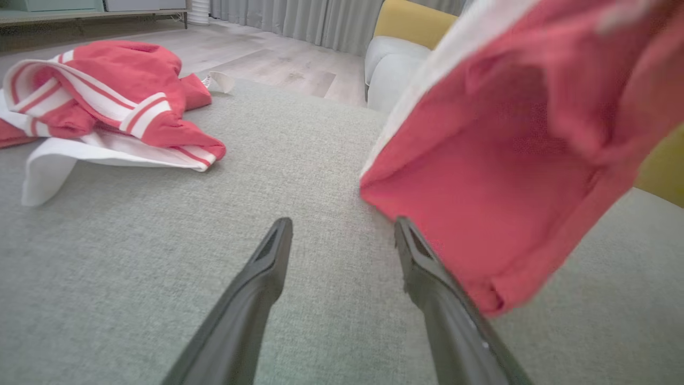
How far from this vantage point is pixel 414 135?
0.174 metres

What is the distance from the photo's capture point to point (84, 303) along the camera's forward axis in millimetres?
122

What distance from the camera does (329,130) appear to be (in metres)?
0.306

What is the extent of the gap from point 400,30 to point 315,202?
9.299 ft

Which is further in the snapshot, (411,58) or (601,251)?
(411,58)

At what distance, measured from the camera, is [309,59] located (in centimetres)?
249.2

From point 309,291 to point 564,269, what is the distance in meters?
0.207

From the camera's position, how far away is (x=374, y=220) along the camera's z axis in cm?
20.2

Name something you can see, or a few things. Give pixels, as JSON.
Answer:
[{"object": "hanging garment", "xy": [508, 177]}]

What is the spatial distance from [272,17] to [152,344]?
3977 mm

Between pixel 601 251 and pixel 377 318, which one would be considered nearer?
pixel 377 318

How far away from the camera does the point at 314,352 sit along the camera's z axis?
130mm

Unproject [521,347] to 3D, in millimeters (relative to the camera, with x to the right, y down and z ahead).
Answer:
(108, 87, 153)

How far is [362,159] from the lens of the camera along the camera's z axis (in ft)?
0.872

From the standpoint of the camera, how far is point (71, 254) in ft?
0.449

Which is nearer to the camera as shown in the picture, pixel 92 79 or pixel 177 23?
pixel 92 79

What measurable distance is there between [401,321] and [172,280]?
130 mm

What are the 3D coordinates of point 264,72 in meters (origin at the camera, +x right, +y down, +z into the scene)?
(-0.533, -0.910, 1.787)
